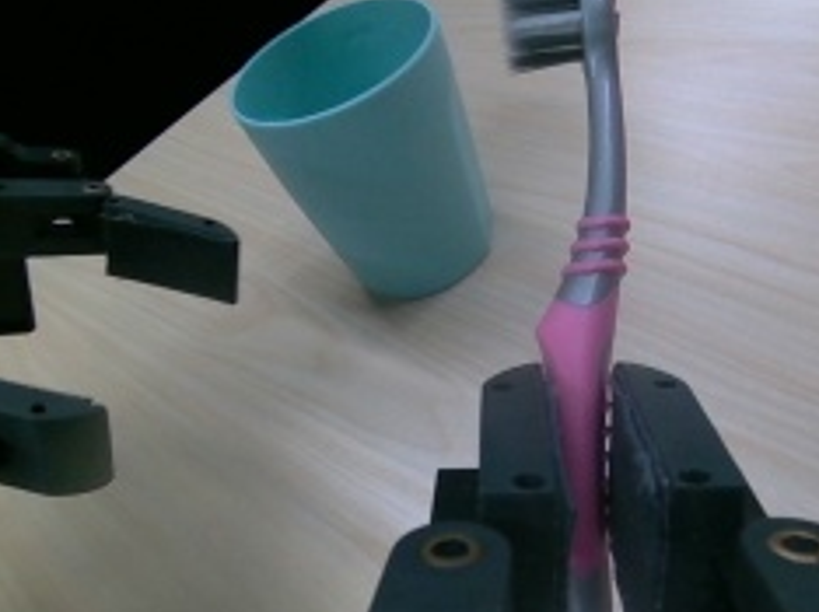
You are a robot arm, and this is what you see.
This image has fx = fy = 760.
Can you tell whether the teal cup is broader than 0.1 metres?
nope
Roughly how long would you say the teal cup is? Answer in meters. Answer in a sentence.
It's about 0.127 metres long.
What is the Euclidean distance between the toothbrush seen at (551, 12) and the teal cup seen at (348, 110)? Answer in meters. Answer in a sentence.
I'd say 0.169 metres.
